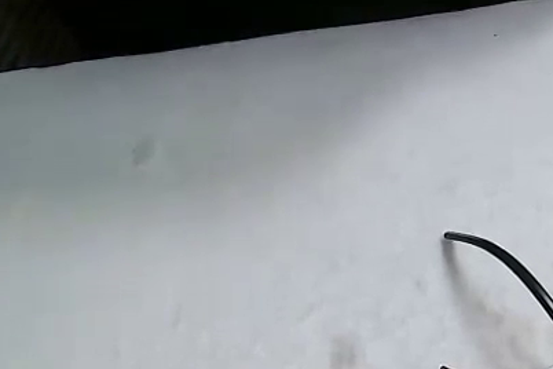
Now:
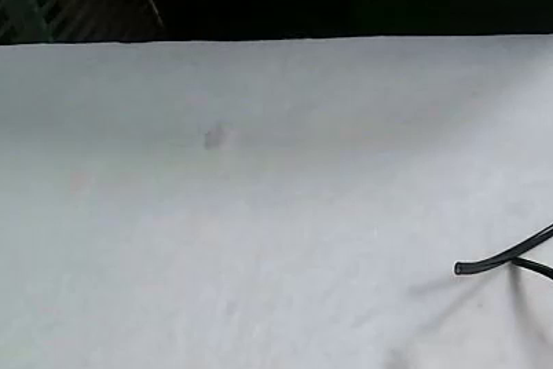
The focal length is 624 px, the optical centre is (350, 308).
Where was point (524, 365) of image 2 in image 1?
[464, 337]
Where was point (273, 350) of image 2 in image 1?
[220, 355]
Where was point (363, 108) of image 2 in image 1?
[286, 105]
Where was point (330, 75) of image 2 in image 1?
[251, 76]
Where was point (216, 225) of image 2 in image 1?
[153, 239]
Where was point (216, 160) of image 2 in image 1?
[146, 175]
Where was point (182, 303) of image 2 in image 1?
[126, 321]
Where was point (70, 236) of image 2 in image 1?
[8, 269]
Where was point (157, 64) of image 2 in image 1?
[77, 86]
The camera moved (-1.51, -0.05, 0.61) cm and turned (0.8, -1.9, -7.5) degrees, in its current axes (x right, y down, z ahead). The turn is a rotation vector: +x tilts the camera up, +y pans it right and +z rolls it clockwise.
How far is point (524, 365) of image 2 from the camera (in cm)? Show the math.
In image 1: (464, 337)
Lens distortion: small
With the camera's turn undone = (464, 337) rotated by (-0.8, 1.9, 7.5) degrees = (480, 362)
Shift in x = 480 − 524 = -44 px
Pixels from centre = 480 − 350 = 130 px
Depth = (focal length × move right − pixels from centre × move ahead) / shift = (624 × (-1.51) − 130 × 0.61) / (-44) = (-942.24 − 79.3) / (-44) = -1021.54 / (-44) = 23.2 cm
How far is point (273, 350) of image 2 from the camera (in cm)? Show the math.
In image 1: (220, 355)
Lens distortion: small
With the camera's turn undone = (220, 355) rotated by (-0.8, 1.9, 7.5) degrees = (236, 347)
Shift in x = 236 − 273 = -37 px
Pixels from centre = 236 − 350 = -114 px
Depth = (focal length × move right − pixels from centre × move ahead) / shift = (624 × (-1.51) − (-114) × 0.61) / (-37) = (-942.24 − (-69.54)) / (-37) = -872.7 / (-37) = 23.6 cm
